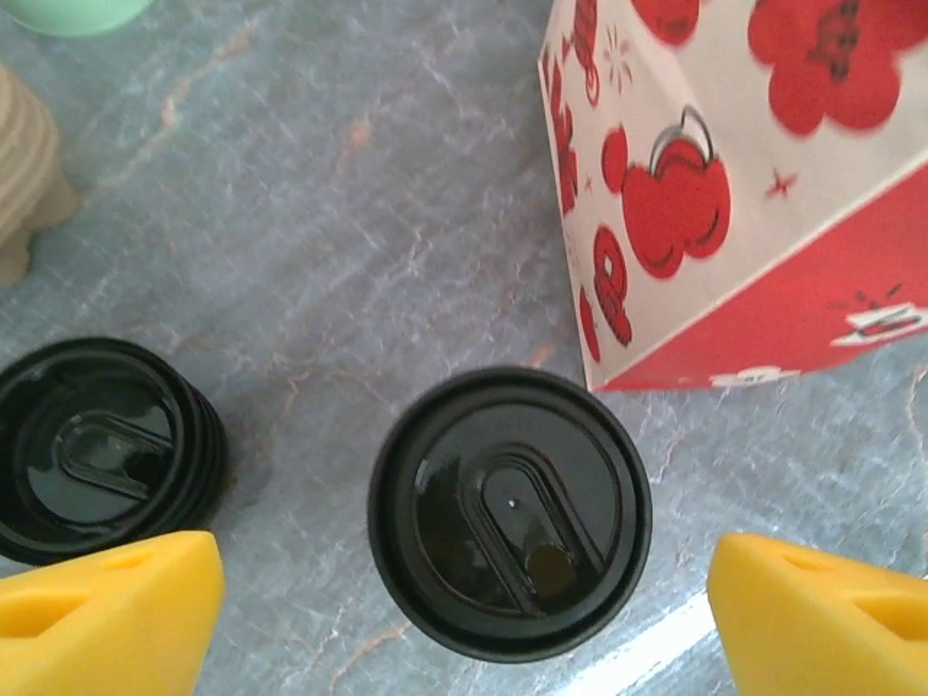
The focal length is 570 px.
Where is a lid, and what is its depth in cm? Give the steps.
Position in the image: (511, 500)
Edges: (509, 369), (509, 661)
Apparent size = 661 - 369 = 292 px
Real size ≈ 8.6 cm
Depth = focal length · real size / apparent size = 570 · 8.6 / 292 = 16.8 cm
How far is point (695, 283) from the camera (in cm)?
17.9
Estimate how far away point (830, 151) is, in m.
0.120
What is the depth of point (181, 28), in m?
0.350
